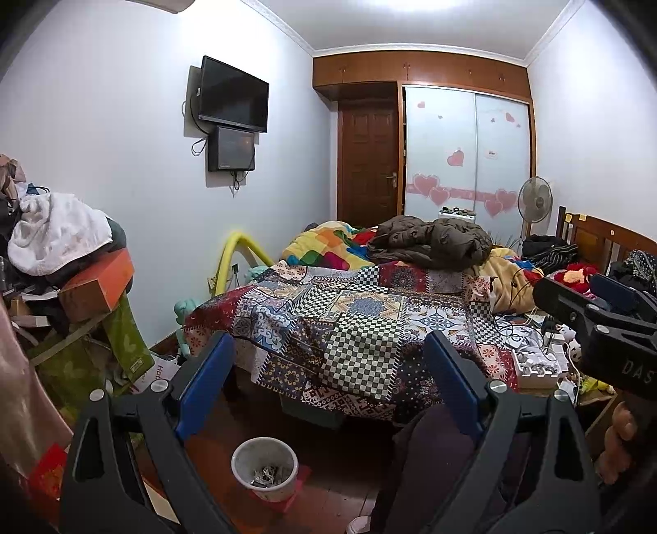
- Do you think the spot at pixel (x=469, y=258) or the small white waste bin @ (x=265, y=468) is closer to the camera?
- the small white waste bin @ (x=265, y=468)
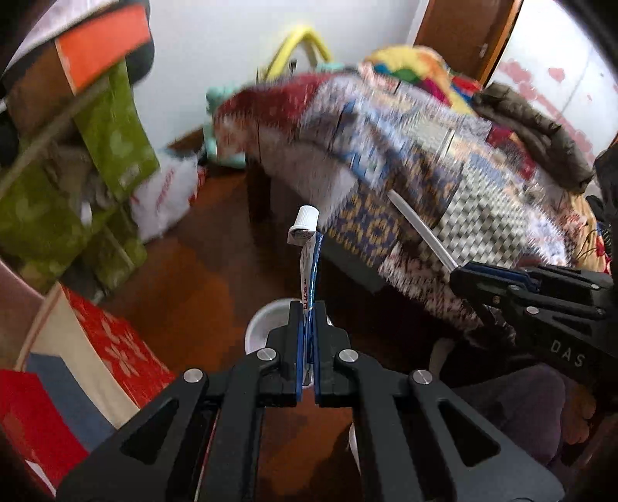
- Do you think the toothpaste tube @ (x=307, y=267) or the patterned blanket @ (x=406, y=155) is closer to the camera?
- the toothpaste tube
